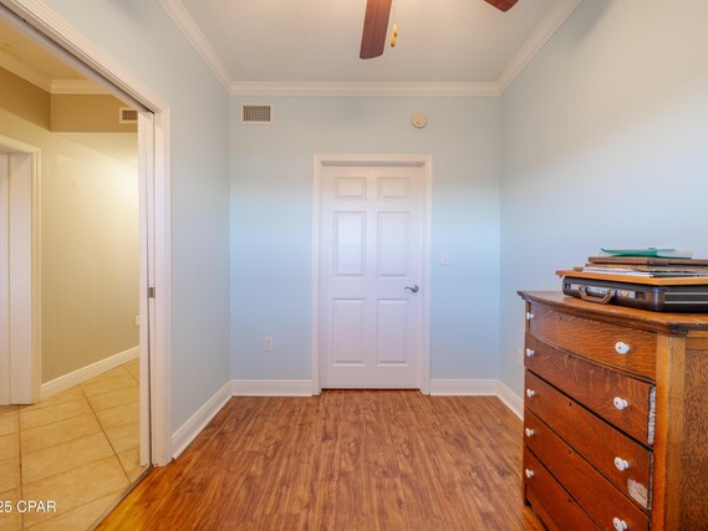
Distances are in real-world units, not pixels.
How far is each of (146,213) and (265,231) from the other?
99 cm

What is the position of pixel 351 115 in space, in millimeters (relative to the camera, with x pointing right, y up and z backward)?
(-12, 1292, -2565)

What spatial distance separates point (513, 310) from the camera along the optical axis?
2.31 meters

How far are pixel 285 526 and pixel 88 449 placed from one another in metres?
1.43

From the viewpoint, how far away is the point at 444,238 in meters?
2.56

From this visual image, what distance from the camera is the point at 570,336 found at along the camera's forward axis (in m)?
1.05

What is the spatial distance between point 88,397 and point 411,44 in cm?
373

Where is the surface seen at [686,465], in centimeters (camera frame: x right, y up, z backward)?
(85, -51, -73)

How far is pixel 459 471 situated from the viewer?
1646 millimetres

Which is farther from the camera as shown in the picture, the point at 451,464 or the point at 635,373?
the point at 451,464

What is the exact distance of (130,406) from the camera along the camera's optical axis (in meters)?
2.46

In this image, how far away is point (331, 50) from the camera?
2.13 meters

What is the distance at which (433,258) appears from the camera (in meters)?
2.57

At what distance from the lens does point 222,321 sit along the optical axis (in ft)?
8.10

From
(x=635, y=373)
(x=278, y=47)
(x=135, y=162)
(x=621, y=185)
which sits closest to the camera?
(x=635, y=373)

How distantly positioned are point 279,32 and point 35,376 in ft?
10.5

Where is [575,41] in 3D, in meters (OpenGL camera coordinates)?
(1.25, 1.26, -1.63)

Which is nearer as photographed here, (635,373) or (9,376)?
(635,373)

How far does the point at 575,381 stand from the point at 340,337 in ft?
6.25

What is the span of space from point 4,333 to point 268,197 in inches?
89.6

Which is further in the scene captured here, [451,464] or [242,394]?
[242,394]

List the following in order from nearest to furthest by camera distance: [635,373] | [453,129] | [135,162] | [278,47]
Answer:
[635,373] < [278,47] < [453,129] < [135,162]

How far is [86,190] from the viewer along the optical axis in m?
2.87
